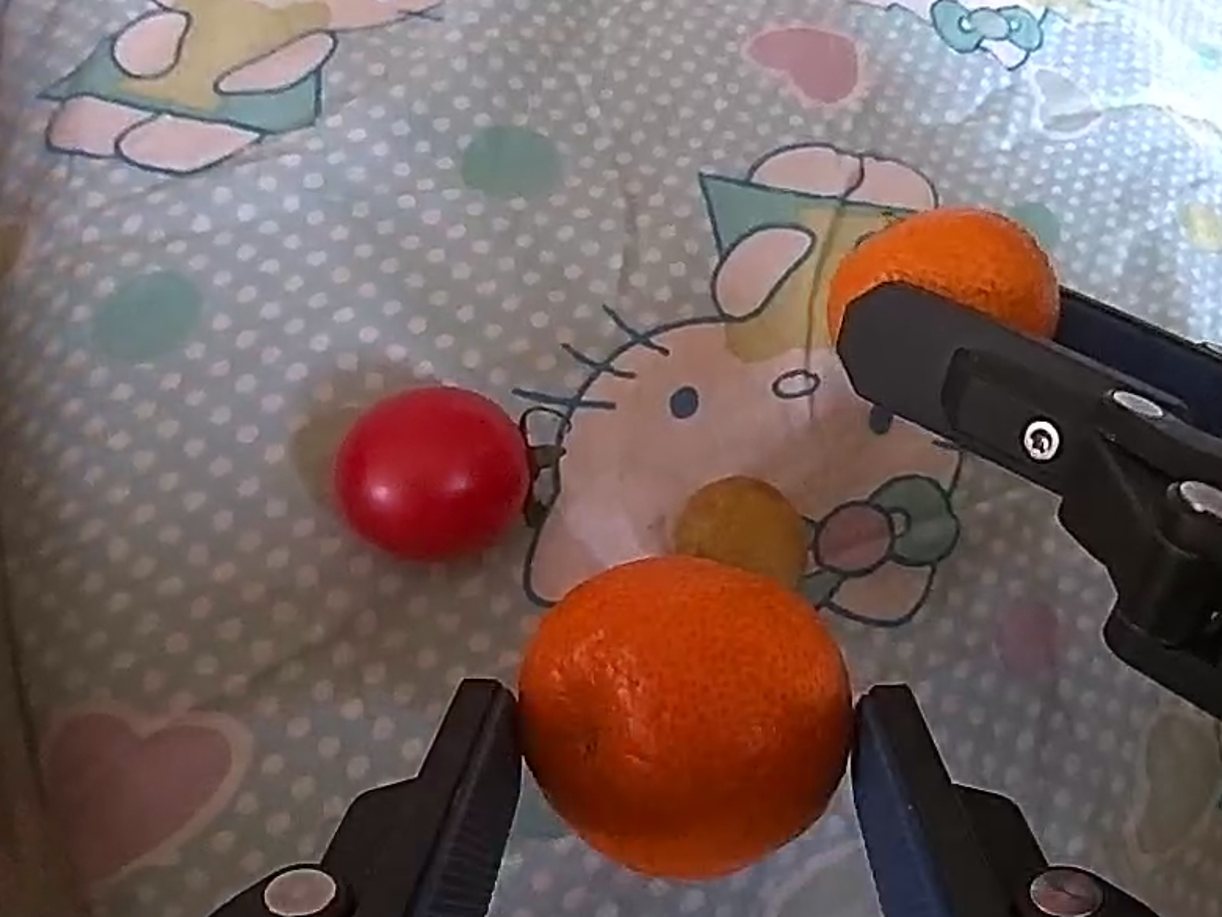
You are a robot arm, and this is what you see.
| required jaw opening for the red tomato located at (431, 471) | 3.1 cm |
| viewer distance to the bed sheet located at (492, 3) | 20.8 cm |
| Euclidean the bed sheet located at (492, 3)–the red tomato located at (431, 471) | 12.7 cm |
